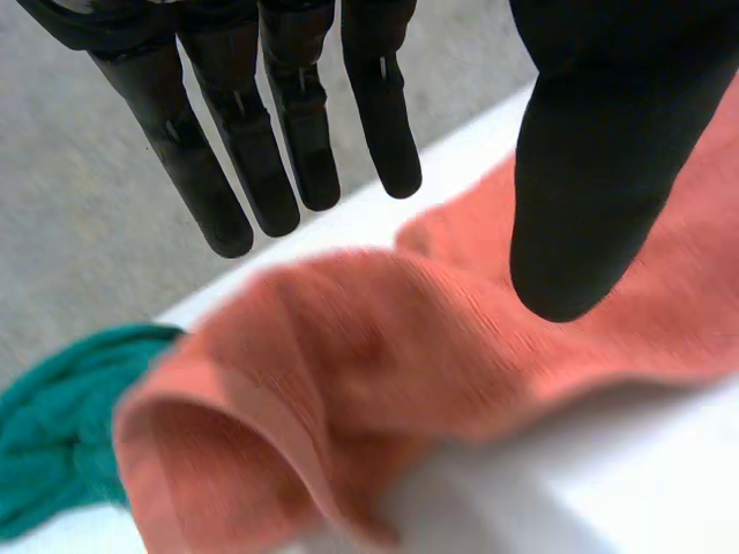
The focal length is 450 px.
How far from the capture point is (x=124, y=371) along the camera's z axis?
0.352 meters

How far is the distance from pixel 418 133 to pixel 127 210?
454 mm

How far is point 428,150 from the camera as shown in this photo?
734 millimetres

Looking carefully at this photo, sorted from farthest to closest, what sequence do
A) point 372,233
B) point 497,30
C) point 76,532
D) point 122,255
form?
point 497,30, point 122,255, point 372,233, point 76,532

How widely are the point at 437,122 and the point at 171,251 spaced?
0.465m

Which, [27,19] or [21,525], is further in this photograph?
[27,19]

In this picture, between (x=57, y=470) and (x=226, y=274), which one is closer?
(x=57, y=470)

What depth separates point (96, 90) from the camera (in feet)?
1.819

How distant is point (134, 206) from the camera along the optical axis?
0.602 meters

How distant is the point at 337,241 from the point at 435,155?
9.65 inches

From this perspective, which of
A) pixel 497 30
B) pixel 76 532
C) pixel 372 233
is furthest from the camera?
pixel 497 30

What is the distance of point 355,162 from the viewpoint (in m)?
0.714

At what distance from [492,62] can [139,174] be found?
591mm

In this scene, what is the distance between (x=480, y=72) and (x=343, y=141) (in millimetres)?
277

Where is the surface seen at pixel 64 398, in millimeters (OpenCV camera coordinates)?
(-229, 88, 335)

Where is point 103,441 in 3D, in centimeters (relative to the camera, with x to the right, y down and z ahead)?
(-18.5, 11.2, 31.2)

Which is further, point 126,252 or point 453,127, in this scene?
point 453,127

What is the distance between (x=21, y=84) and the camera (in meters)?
0.524

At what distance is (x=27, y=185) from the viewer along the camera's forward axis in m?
0.549

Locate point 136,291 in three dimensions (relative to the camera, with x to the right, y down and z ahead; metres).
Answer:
(-0.326, 0.015, 0.628)

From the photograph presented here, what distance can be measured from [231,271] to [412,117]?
1.242ft

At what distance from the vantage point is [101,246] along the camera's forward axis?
1.959 feet

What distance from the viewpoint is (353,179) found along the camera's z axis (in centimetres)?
72.0
